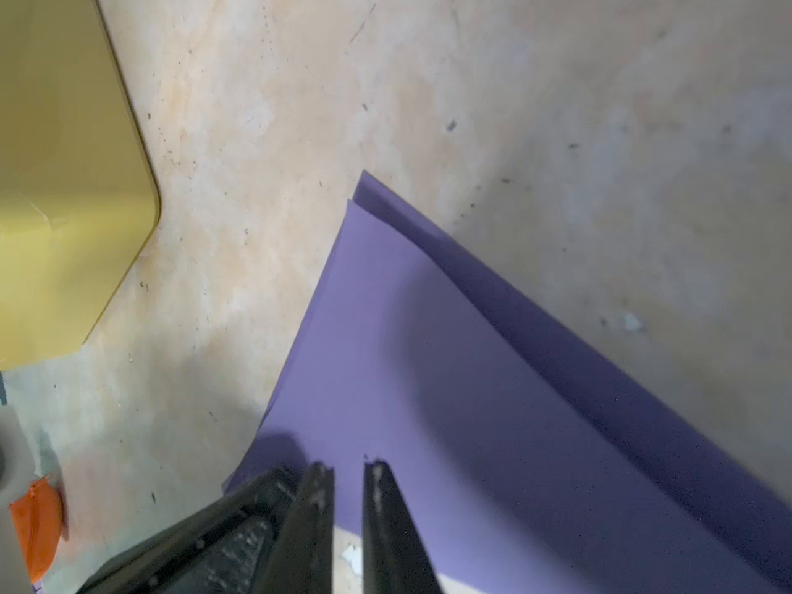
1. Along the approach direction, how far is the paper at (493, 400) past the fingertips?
Roughly 1.3 cm.
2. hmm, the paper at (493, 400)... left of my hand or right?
My answer: right.
